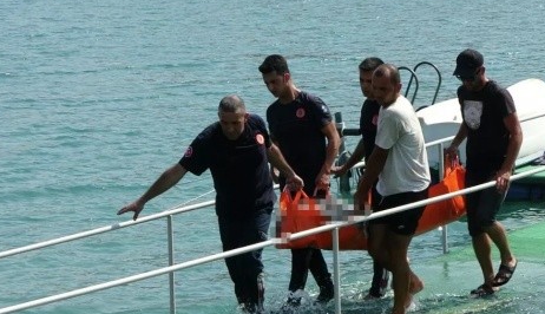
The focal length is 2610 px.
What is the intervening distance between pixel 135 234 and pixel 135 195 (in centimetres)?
745

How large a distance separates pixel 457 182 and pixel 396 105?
2.48 meters

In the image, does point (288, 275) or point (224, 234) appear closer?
point (224, 234)

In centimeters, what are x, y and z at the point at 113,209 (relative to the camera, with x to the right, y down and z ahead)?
(-214, 71, 3535)

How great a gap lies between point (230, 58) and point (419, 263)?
4592cm

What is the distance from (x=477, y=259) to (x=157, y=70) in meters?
43.9

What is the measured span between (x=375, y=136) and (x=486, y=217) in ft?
4.21

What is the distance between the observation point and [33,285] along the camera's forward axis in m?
26.5

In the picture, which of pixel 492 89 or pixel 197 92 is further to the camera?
pixel 197 92

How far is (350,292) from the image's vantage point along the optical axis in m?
20.5

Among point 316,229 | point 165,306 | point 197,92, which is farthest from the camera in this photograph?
point 197,92

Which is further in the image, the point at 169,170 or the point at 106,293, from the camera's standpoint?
the point at 106,293

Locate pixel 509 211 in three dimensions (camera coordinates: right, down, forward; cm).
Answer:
(258, 60, 2844)

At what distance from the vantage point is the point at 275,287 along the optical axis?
78.5ft

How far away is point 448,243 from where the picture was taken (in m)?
26.6

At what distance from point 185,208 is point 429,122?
36.0 feet

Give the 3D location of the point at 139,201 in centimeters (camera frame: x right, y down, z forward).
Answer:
(-85, 28, 1680)

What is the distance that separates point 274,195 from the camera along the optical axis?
18.0m

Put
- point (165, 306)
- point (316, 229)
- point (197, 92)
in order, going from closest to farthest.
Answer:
point (316, 229)
point (165, 306)
point (197, 92)

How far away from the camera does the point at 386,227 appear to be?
693 inches

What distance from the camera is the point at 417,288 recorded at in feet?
61.5

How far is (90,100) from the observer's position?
182ft

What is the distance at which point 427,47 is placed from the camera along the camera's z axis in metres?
70.2
